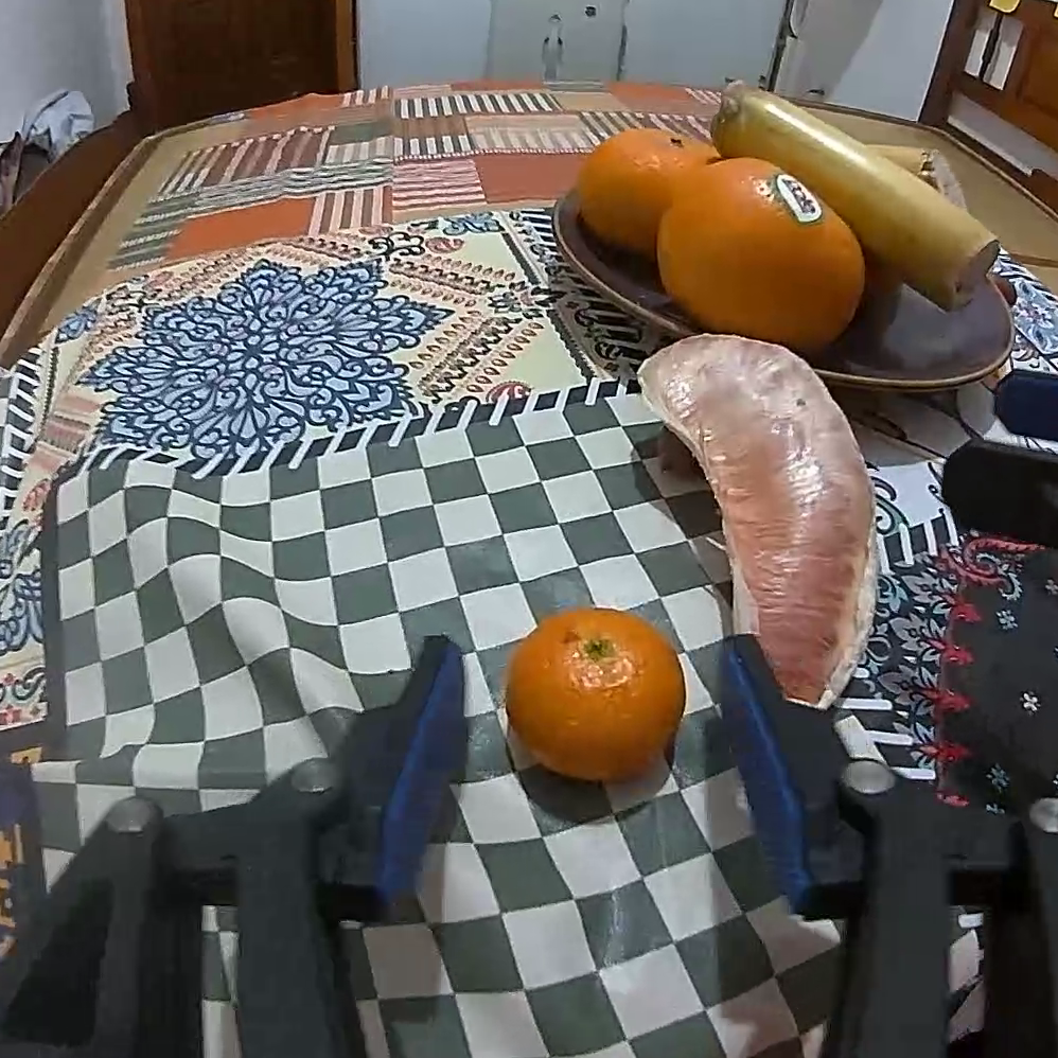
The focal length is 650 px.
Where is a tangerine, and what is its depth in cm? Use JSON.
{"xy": [596, 694], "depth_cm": 10.9}
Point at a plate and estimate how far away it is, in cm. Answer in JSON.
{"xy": [926, 350], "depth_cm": 22.3}
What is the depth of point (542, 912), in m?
0.100
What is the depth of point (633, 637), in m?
0.117
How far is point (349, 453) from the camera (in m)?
0.180
